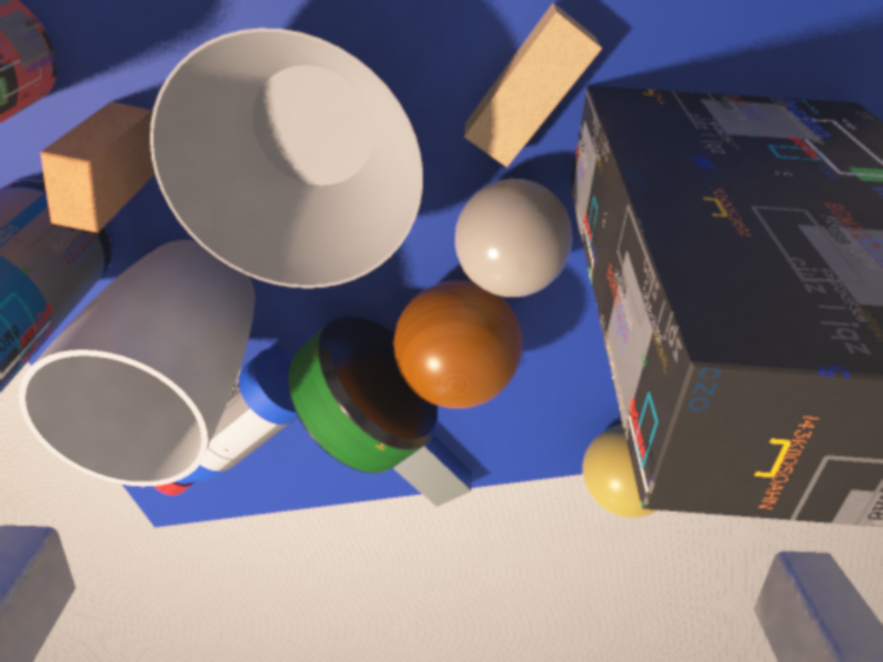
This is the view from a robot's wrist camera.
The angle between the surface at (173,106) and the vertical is 21°.
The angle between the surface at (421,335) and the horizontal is 53°.
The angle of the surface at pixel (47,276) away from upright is 0°.
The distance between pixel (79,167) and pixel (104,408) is 5.1 inches.
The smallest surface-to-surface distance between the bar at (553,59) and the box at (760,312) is 0.4 inches.
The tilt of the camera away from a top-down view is 36°.
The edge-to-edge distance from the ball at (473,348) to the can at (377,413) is 0.2 inches.
